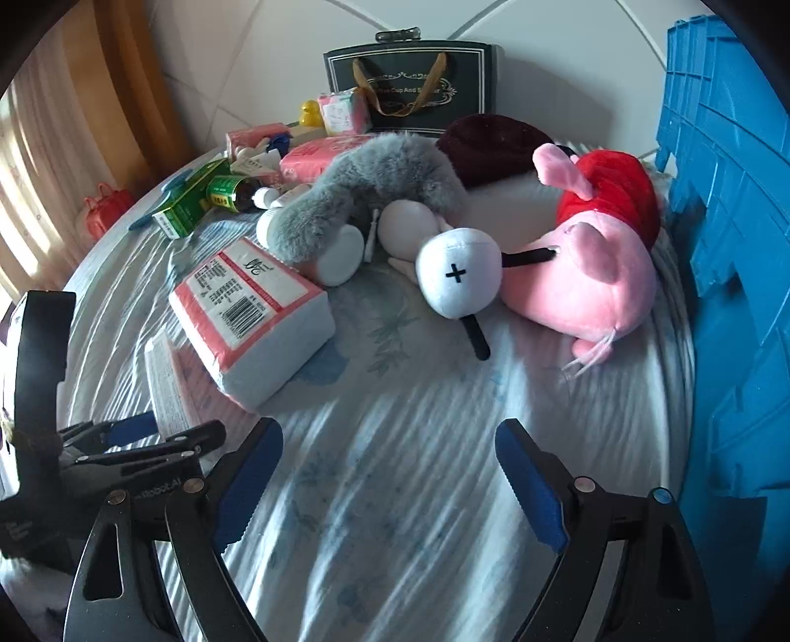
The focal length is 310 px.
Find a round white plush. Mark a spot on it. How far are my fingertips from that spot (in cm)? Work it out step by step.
Where the fingertips would meet: at (391, 421), depth ≈ 12.9 cm
Round white plush: at (459, 266), depth ≈ 16.5 cm
Ahead = object depth - fingertip depth = 16.5 - 12.9 = 3.6 cm
Right of the fingertips ≈ 3.8 cm
Down from the fingertips ≈ -7.6 cm
Total distance = √(ahead² + right² + down²) = √(3.6² + 3.8² + (-7.6)²) = 9.2 cm
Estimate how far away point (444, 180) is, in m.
0.22
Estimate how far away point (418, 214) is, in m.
0.22
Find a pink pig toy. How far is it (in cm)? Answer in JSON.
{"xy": [596, 291], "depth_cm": 14.0}
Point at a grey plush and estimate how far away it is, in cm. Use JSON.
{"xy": [390, 168], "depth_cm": 21.3}
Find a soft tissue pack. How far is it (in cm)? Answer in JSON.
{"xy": [253, 319], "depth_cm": 17.4}
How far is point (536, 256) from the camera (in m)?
0.17
